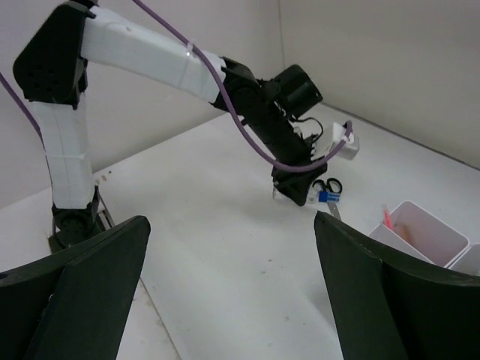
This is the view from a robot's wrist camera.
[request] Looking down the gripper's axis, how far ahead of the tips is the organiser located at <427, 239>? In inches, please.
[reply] 4.9
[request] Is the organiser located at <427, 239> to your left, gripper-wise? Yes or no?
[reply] No
